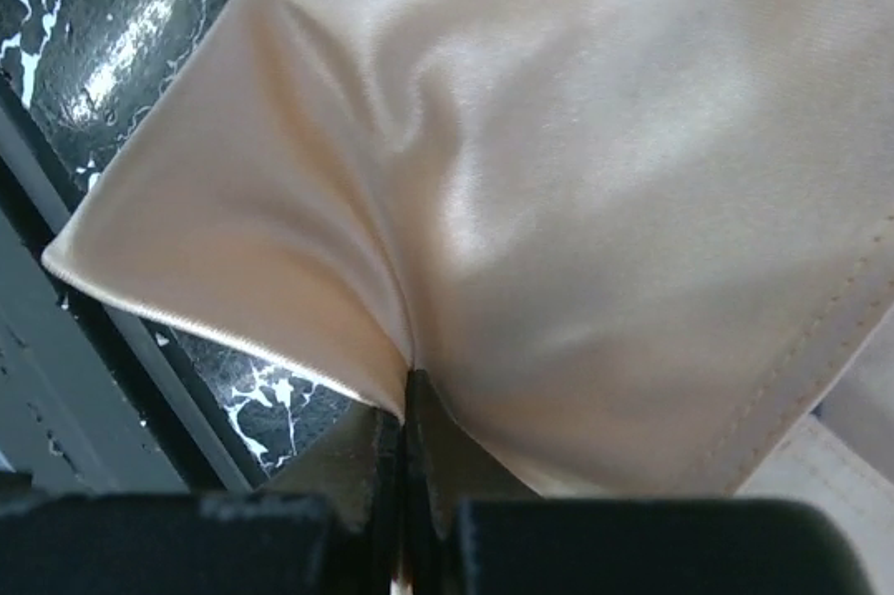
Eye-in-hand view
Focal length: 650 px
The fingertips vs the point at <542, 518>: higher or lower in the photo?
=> Higher.
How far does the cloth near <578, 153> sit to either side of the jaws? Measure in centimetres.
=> 3 centimetres to the right.
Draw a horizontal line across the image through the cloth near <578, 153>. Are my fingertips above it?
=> No.
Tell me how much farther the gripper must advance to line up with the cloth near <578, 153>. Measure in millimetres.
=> Roughly 9 millimetres.
